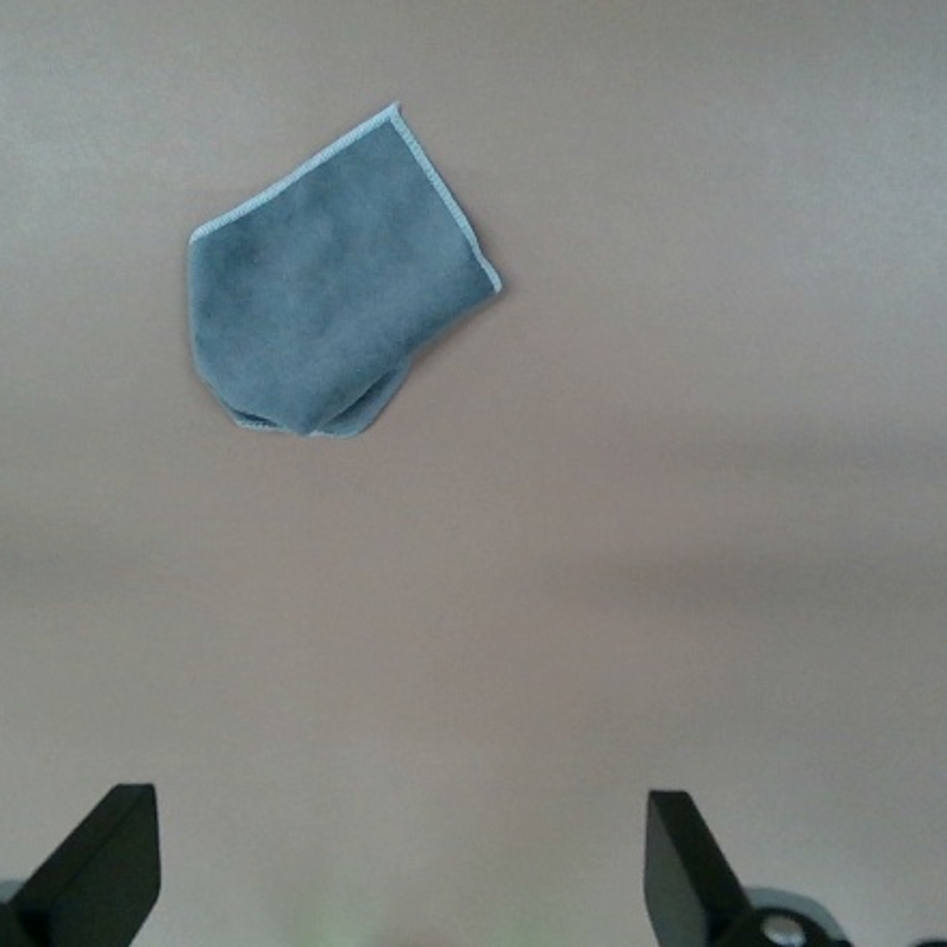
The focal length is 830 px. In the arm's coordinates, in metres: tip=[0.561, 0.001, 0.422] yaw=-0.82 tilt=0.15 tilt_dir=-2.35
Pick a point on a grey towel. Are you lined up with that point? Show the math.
Grey towel: at (346, 265)
Where the gripper would land: (438, 427)
Gap right in the image: about -0.057 m
Gap up in the image: about 0.108 m
Image right, in the arm's axes = (cos(yaw), sin(yaw)) = (cos(-0.82), sin(-0.82)) = (0.682, -0.731)
Image up, in the arm's axes = (-sin(yaw), cos(yaw)) = (0.731, 0.682)
Move = gap right * image right + gap up * image up = -0.057 * (0.682, -0.731) + 0.108 * (0.731, 0.682) = (0.040, 0.115) m
Goal = tip + move = (0.561, 0.001) + (0.040, 0.115) = (0.601, 0.116) m
Distance to move = sqrt(0.040^2 + 0.115^2) = 0.122 m
Lined up (within 0.02 m)? 0.122 >= 0.02, so no
